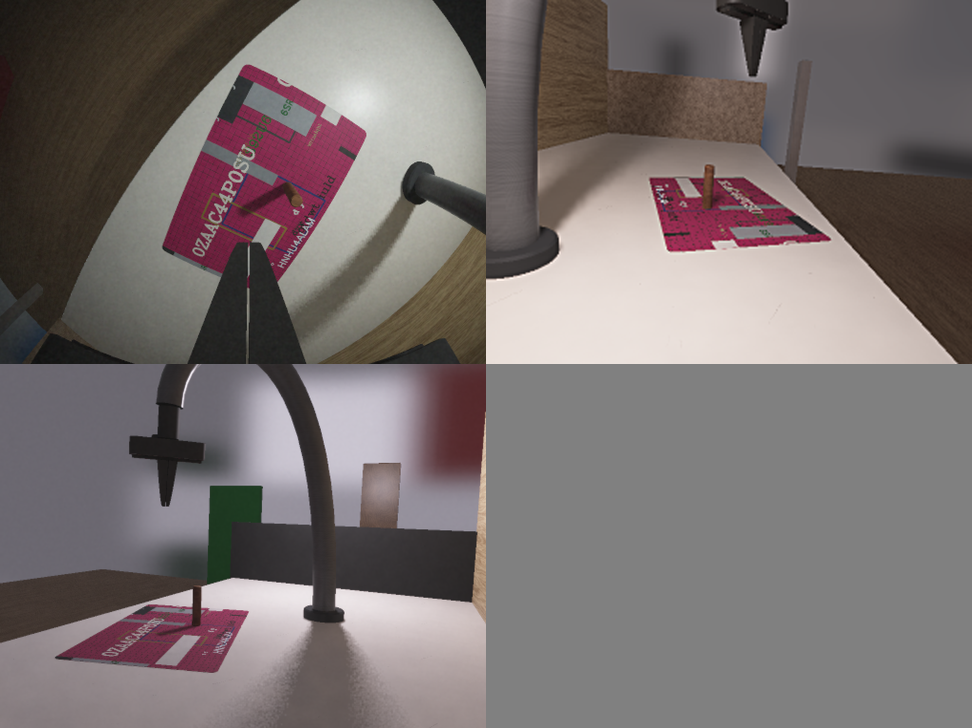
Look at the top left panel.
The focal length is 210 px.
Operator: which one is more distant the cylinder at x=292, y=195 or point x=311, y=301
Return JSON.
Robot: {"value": "point x=311, y=301"}
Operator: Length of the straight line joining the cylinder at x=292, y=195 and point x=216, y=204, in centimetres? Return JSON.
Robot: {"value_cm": 14.4}
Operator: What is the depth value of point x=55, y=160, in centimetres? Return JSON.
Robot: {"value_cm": 112.5}
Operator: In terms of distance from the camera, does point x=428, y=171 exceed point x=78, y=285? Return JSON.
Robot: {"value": false}
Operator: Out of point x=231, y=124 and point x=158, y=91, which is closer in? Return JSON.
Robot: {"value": "point x=231, y=124"}
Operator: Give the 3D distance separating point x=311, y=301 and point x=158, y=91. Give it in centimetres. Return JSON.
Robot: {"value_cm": 113.7}
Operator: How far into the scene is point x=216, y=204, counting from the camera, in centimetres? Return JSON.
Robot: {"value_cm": 37.2}
